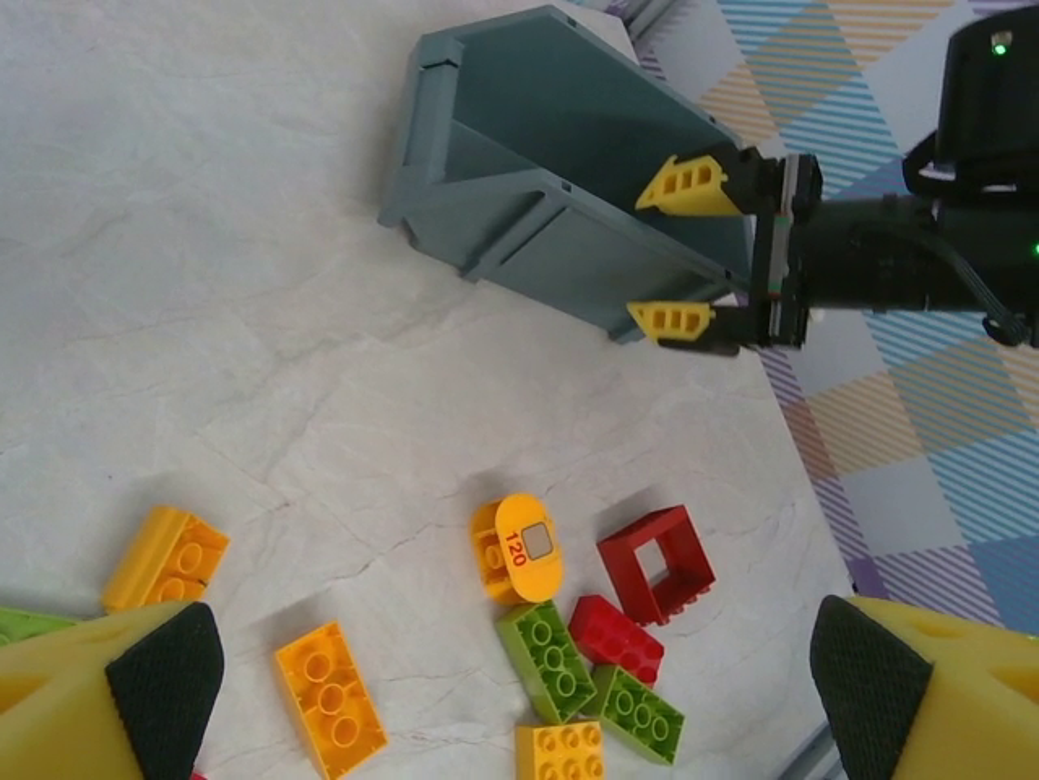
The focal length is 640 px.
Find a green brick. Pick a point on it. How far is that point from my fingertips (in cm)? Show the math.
Where the fingertips would meet: pixel (515, 633), depth ≈ 9.3 cm
Green brick: pixel (539, 645), depth ≈ 36.7 cm
Forward = object depth - fingertip depth = 36.7 - 9.3 = 27.4 cm
Right of the fingertips ≈ 1.6 cm
Down from the fingertips ≈ 11.1 cm
Distance = √(forward² + right² + down²) = √(27.4² + 1.6² + 11.1²) = 29.6 cm
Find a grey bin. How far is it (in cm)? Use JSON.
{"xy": [536, 134], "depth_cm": 49.3}
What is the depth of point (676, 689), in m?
0.434
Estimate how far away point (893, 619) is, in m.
0.079
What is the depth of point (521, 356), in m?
0.454
